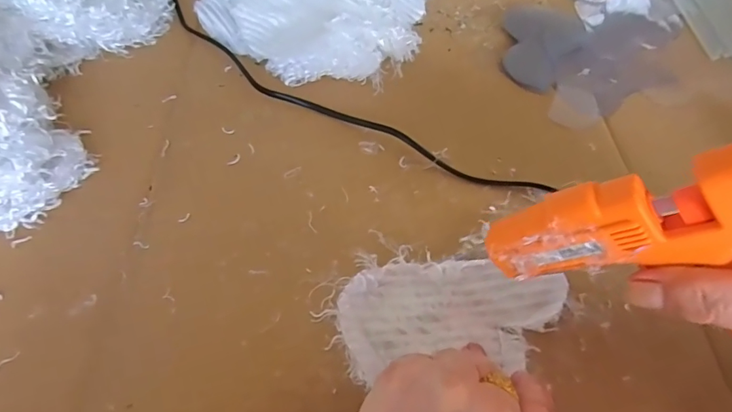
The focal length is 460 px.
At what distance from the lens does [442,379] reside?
0.591ft

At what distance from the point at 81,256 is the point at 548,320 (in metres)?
0.277

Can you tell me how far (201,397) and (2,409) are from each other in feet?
0.313

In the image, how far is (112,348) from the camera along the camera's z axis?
0.240 m

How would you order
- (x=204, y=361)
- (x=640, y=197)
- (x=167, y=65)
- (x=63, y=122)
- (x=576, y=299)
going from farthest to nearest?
1. (x=167, y=65)
2. (x=63, y=122)
3. (x=576, y=299)
4. (x=204, y=361)
5. (x=640, y=197)

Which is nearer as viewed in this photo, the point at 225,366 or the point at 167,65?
the point at 225,366

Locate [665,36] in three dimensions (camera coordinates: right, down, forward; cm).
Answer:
(30.2, -17.2, 46.4)

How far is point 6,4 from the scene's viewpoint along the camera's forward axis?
313 millimetres

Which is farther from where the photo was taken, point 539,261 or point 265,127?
point 265,127

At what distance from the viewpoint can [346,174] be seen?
12.67 inches

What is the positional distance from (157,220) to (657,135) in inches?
15.34

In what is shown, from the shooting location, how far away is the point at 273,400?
0.239 meters

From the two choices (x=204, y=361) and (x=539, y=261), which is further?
(x=204, y=361)

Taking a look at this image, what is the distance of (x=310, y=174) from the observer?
31.9 cm

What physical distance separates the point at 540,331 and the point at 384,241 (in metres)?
0.104

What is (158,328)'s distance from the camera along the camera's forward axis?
248 millimetres

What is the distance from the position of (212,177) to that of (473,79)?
0.232 m

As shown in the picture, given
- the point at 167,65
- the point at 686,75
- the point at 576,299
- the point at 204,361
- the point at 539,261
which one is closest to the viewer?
the point at 539,261

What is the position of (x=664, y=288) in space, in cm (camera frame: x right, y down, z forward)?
(12.4, 3.4, 19.8)

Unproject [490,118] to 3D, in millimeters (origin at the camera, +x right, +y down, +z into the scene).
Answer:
(100, -72, 372)

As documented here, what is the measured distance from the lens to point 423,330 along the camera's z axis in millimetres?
268

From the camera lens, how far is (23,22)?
1.035 ft

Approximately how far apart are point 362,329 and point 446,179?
5.05 inches
